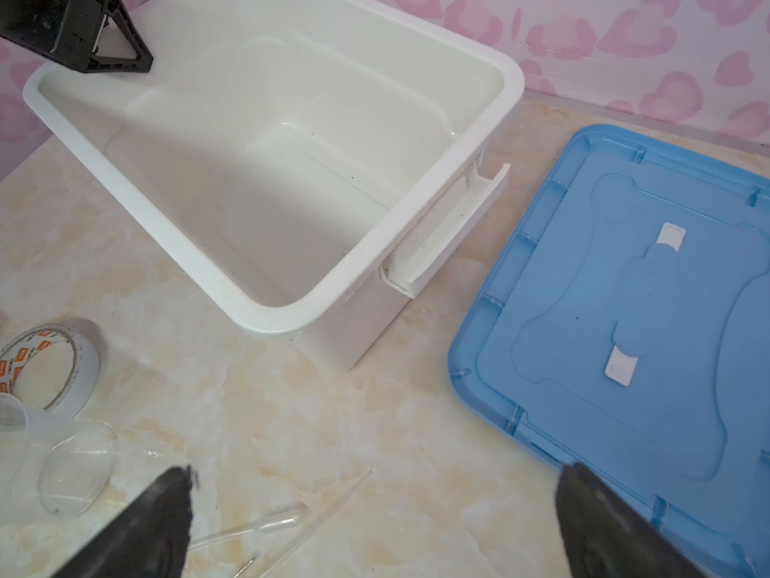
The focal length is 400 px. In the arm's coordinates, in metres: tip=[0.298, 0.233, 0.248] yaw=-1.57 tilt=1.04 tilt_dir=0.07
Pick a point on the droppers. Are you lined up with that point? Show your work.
Droppers: at (248, 530)
Spot straight below the gripper: (406, 519)
Offset right in the image ≈ -0.118 m
Offset up in the image ≈ -0.006 m
Image right, in the arm's axes = (cos(yaw), sin(yaw)) = (cos(-1.57), sin(-1.57)) = (0.001, -1.000)
Image up, in the arm's axes = (-sin(yaw), cos(yaw)) = (1.000, 0.001)
Move = offset right · image right + offset up · image up = -0.118 · (0.001, -1.000) + (-0.006) · (1.000, 0.001) = (-0.006, 0.118) m
New position = tip + move = (0.298, 0.233) + (-0.006, 0.118) = (0.292, 0.351) m
Distance to move = √((-0.006)² + 0.118²) = 0.118 m
Lined up (within 0.02 m)? 0.118 ≥ 0.02, so no
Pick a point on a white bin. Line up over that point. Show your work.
White bin: at (299, 147)
Spot straight below the gripper: (406, 519)
Offset right in the image ≈ -0.104 m
Offset up in the image ≈ 0.342 m
Image right, in the arm's axes = (cos(yaw), sin(yaw)) = (cos(-1.57), sin(-1.57)) = (0.001, -1.000)
Image up, in the arm's axes = (-sin(yaw), cos(yaw)) = (1.000, 0.001)
Move = offset right · image right + offset up · image up = -0.104 · (0.001, -1.000) + 0.342 · (1.000, 0.001) = (0.342, 0.104) m
New position = tip + move = (0.298, 0.233) + (0.342, 0.104) = (0.640, 0.337) m
Distance to move = √(0.342² + 0.104²) = 0.357 m
Lined up to begin with (within 0.02 m)? 0.357 ≥ 0.02, so no
